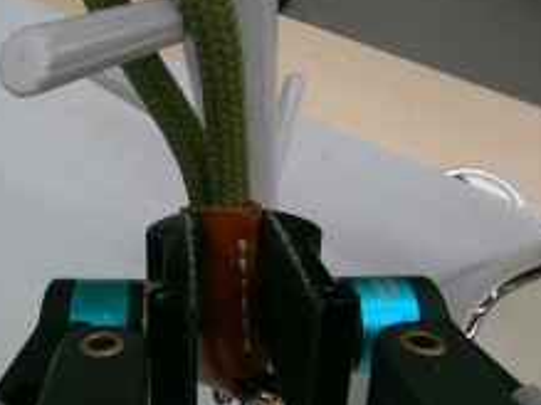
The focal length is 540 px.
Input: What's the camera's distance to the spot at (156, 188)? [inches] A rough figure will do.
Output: 12
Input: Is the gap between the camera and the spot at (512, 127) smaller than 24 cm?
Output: No
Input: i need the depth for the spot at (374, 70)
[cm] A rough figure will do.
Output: 36
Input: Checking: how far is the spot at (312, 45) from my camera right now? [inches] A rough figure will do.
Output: 15
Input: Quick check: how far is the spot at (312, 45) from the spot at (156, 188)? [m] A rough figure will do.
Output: 0.15
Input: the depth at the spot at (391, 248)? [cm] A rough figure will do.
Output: 28
